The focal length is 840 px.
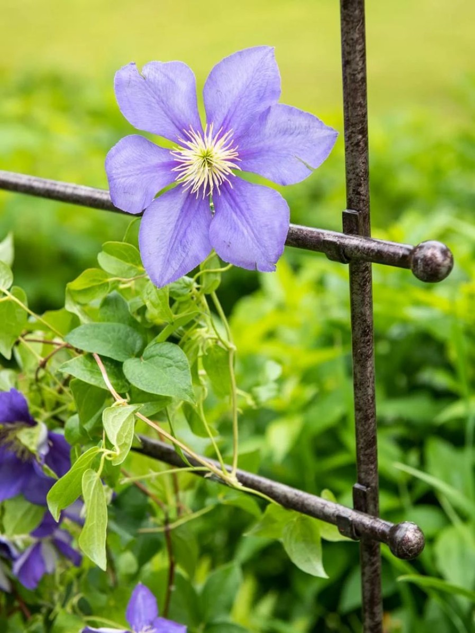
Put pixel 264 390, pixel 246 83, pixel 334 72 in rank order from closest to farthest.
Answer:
pixel 246 83 → pixel 264 390 → pixel 334 72

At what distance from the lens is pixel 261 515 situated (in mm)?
710

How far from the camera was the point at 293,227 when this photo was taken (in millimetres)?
587

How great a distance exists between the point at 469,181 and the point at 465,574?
130cm

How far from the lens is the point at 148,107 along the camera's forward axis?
576 millimetres

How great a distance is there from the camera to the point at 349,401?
117 cm

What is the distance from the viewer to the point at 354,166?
1.83ft

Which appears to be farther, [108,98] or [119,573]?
[108,98]

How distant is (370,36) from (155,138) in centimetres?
372

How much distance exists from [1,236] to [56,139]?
0.46 meters

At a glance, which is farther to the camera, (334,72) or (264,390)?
(334,72)

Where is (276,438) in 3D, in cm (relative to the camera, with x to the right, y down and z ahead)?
(6, 18, 124)

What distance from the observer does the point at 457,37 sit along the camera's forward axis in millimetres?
5539

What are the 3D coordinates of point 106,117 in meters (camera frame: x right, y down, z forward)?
(-0.47, -0.71, 2.98)

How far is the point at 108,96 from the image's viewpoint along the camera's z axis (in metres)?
3.03

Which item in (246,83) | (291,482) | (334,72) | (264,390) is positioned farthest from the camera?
(334,72)

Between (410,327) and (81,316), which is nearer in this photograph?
(81,316)

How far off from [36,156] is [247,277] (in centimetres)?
69

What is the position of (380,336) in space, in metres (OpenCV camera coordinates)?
(0.26, 0.04, 1.50)

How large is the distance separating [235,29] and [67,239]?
4.22m

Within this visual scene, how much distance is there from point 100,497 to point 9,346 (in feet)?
0.64

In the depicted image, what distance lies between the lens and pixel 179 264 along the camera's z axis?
558mm

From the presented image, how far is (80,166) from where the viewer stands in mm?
2326
